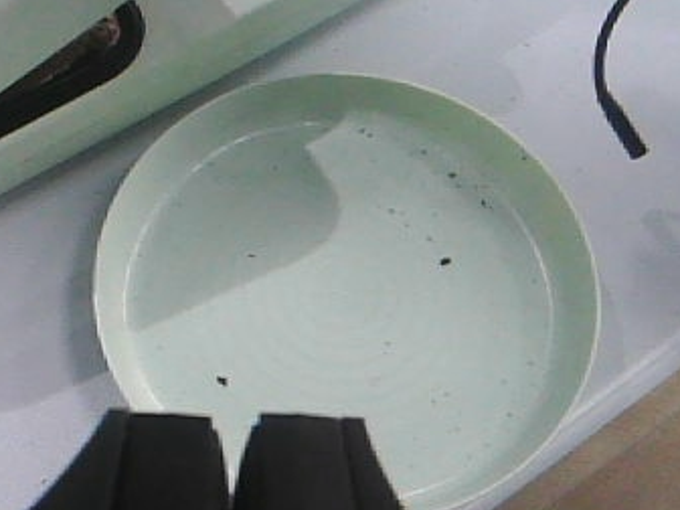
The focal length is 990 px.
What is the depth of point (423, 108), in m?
0.406
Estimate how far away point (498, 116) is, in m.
0.424
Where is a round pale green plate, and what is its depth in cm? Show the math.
Position in the image: (341, 245)
Opposite edges: (106, 222), (593, 345)
Apparent size = sqrt((593 - 106)^2 + (345 - 222)^2) = 502 px
Real size ≈ 18.4 cm
Depth = focal length * real size / apparent size = 990 * 18.4 / 502 = 36.3 cm
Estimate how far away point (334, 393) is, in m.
0.360
